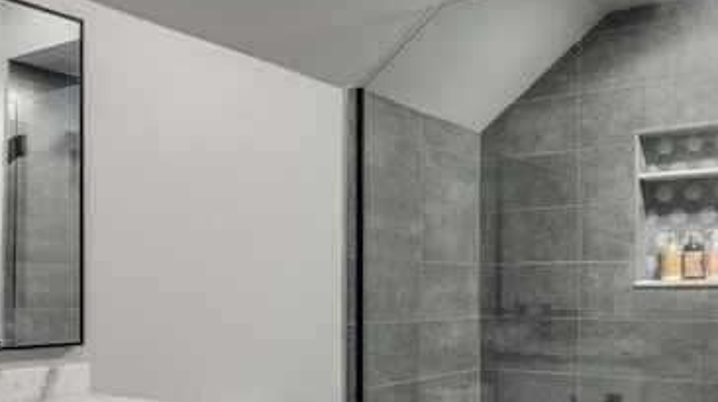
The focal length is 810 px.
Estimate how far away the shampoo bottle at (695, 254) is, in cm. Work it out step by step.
Endpoints: (693, 230), (694, 279)
True size ≈ 15.7 cm
Size in pixels = √((694 - 693)² + (279 - 230)²) = 49 px
Depth = focal length · true size / size in pixels = 810 · 15.7 / 49 = 259.5 cm
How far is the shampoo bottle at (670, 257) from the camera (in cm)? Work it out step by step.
Endpoints: (670, 232), (671, 282)
True size ≈ 15.8 cm
Size in pixels = √((671 - 670)² + (282 - 232)²) = 50 px
Depth = focal length · true size / size in pixels = 810 · 15.8 / 50 = 256.0 cm
